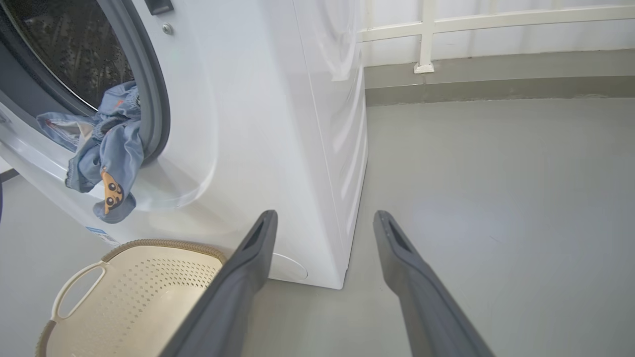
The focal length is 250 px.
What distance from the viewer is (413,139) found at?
72.8 cm

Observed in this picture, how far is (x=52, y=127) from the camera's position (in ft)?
1.079

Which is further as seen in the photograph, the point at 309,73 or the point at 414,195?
the point at 414,195

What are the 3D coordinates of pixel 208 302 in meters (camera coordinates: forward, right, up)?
(0.059, -0.028, -0.031)

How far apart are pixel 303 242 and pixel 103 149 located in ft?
0.900

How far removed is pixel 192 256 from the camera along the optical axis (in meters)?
0.419

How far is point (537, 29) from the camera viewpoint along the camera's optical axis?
0.774 metres

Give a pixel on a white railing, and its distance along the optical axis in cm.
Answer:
[427, 40], 79.8 cm

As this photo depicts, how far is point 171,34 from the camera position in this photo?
198 millimetres

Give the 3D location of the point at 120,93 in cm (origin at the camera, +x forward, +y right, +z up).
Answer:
(32.3, -27.5, 11.7)

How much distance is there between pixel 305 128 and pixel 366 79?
2.473 feet

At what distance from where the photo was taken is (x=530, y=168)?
1.836 feet

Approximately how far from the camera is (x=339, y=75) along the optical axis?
1.086 ft

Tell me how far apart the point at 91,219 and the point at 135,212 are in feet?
0.537

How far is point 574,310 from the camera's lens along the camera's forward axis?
33.6cm

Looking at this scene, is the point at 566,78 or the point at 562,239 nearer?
the point at 562,239

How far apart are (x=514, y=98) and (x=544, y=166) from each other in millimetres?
333

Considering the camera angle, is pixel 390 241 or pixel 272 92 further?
pixel 272 92
